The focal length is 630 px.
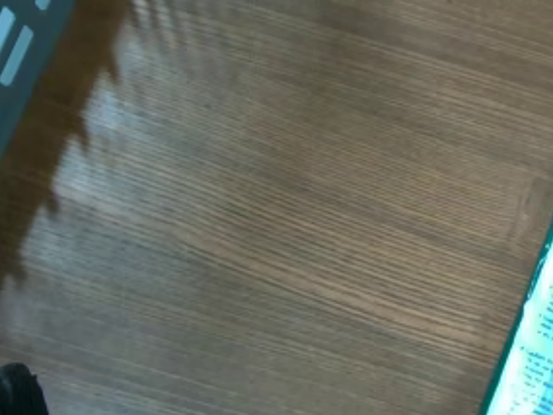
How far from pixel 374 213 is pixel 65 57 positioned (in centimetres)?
17.8

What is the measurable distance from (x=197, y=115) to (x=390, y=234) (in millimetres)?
116

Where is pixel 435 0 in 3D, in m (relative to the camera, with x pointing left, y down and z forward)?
(-0.086, -0.113, 0.331)

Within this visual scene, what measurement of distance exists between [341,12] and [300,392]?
19.7 cm

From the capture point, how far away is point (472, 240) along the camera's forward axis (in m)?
0.319

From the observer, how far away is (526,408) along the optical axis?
292mm

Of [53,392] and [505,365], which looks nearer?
[505,365]

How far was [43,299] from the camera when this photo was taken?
33.0 cm

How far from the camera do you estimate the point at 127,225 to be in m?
0.331

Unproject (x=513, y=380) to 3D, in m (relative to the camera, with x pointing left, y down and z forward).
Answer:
(-0.114, 0.084, 0.296)

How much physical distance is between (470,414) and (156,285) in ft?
0.556

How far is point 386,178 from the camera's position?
0.325 m

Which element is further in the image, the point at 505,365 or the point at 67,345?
the point at 67,345

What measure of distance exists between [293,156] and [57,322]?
140mm

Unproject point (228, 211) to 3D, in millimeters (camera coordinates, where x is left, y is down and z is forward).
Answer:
(23, 2, 328)

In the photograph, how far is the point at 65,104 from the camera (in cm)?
33.8

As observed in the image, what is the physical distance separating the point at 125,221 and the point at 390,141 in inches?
5.50

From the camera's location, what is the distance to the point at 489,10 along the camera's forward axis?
0.328 meters

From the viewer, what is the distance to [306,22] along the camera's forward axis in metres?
0.334

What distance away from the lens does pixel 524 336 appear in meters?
0.299
